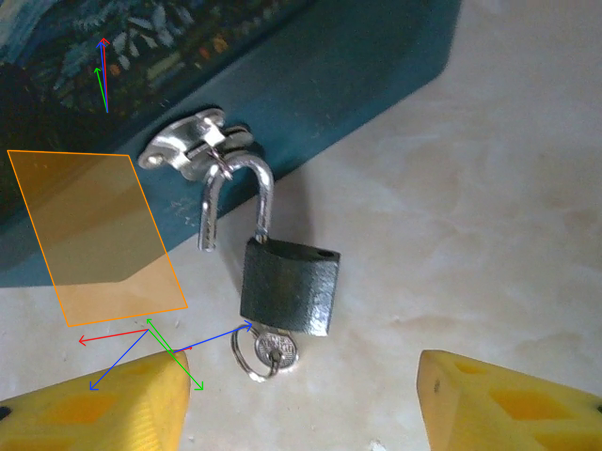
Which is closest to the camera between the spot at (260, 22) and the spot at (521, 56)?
The spot at (260, 22).
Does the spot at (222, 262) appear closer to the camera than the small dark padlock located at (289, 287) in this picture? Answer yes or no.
No.
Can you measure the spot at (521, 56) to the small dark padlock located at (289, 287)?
0.113m.
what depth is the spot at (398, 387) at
0.126m.
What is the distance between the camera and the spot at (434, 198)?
0.130m.
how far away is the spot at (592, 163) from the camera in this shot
0.119m.
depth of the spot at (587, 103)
0.121m.
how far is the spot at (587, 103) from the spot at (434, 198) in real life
0.057m.
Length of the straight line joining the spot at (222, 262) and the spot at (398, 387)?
0.079m.
